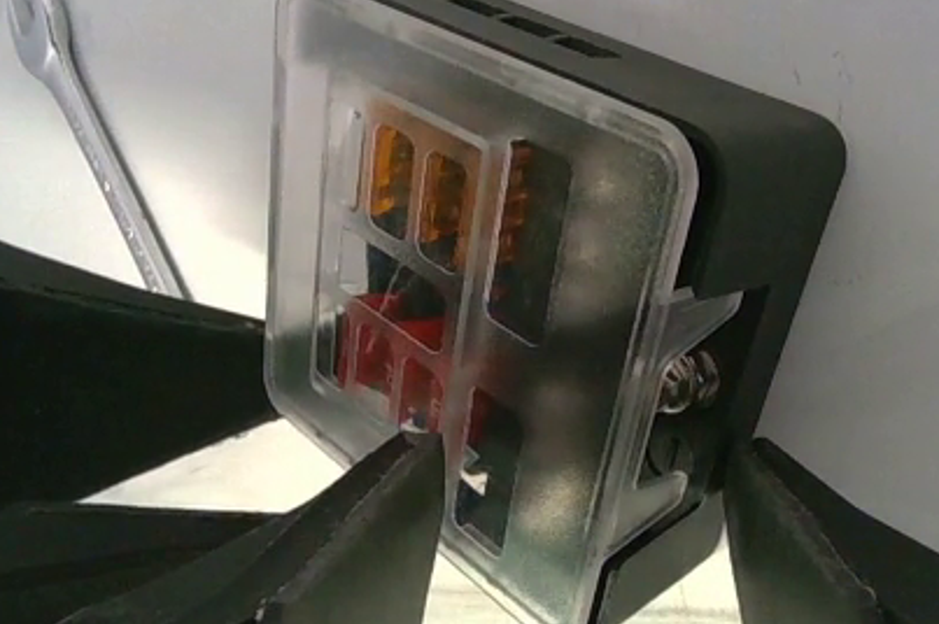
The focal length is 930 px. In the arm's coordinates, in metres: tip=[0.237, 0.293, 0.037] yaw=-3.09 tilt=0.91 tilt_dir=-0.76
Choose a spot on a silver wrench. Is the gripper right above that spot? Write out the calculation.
Silver wrench: at (38, 15)
Going straight down, the gripper lands at: (565, 452)
Gap right in the picture ≈ -0.247 m
Gap up in the picture ≈ 0.081 m
Picture right, in the arm's axes = (cos(yaw), sin(yaw)) = (cos(-3.09), sin(-3.09)) = (-0.999, -0.052)
Picture up, in the arm's axes = (-sin(yaw), cos(yaw)) = (0.052, -0.999)
Move = gap right × picture right + gap up × picture up = -0.247 × (-0.999, -0.052) + 0.081 × (0.052, -0.999) = (0.251, -0.068) m
Goal = tip + move = (0.237, 0.293) + (0.251, -0.068) = (0.488, 0.225) m
Distance to move = √(0.251² + (-0.068)²) = 0.260 m
Lined up (within 0.02 m)? 0.260 ≥ 0.02, so no
